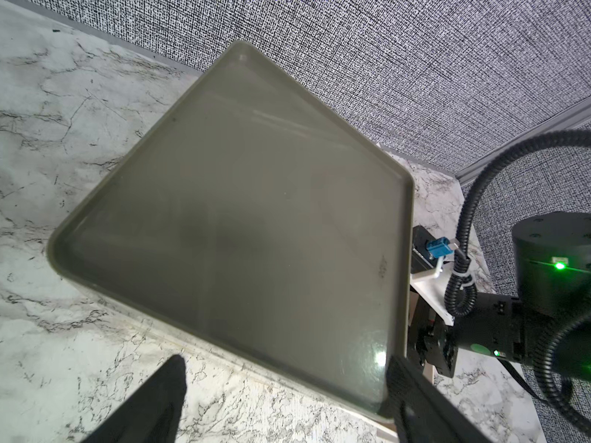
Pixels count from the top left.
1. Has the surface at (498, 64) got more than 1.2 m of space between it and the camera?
No.
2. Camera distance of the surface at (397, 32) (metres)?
0.462 m.
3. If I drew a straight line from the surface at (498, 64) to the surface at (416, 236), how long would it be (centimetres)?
53.4 cm.
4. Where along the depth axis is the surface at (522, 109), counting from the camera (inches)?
25.5 in.
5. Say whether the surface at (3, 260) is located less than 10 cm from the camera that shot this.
No.
